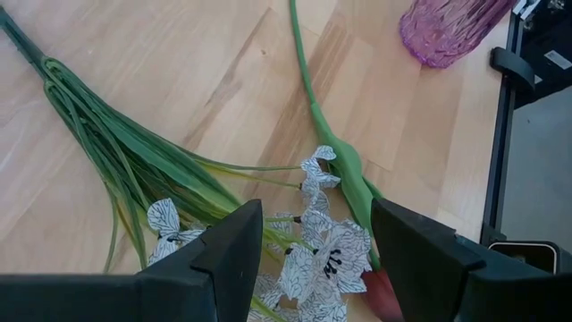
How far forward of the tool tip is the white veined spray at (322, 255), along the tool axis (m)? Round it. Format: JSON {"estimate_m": 0.03}
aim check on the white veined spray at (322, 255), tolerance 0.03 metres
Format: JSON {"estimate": false}
